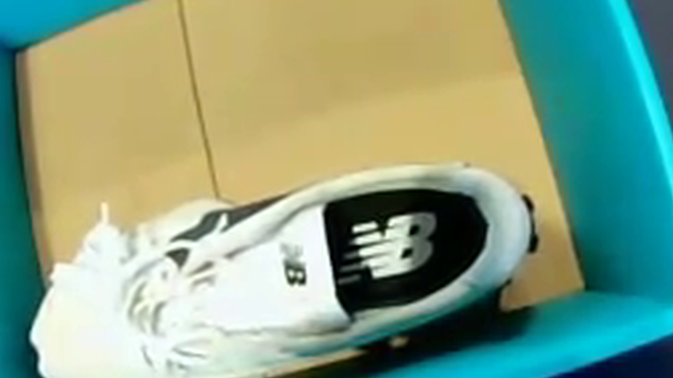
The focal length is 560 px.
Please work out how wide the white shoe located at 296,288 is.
Approximately 3.1 inches.
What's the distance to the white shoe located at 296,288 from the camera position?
Approximately 9.2 inches.
